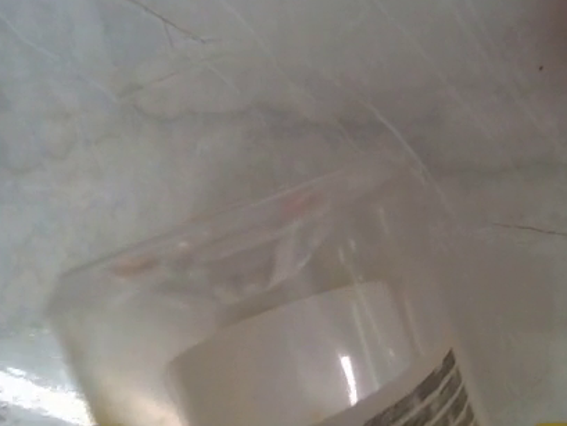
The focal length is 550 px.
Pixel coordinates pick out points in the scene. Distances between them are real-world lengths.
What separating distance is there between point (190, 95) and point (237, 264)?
36 mm

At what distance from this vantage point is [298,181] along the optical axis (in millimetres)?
113

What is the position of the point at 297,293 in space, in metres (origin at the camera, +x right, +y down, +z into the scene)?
(0.003, 0.017, 0.116)

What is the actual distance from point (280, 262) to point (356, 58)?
0.145 feet

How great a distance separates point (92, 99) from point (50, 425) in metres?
0.08

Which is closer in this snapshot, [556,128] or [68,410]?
[556,128]

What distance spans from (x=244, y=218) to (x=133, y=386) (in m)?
0.04

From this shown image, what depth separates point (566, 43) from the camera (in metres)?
0.10

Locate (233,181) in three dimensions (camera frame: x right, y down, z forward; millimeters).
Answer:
(-10, -7, 116)

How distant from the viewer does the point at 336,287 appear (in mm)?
113

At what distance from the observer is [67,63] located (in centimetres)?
11.7

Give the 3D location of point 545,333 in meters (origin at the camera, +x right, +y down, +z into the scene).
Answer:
(0.055, 0.025, 0.110)

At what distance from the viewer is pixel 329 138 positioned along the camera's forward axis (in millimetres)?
111

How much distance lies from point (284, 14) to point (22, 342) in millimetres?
94

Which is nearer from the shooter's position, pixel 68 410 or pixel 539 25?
pixel 539 25

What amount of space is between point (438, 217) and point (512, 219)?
1.5 cm

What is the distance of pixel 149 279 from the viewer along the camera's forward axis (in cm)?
12.1

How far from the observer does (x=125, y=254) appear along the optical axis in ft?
0.40

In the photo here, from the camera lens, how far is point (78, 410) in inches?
5.06

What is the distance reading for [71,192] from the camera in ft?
0.40
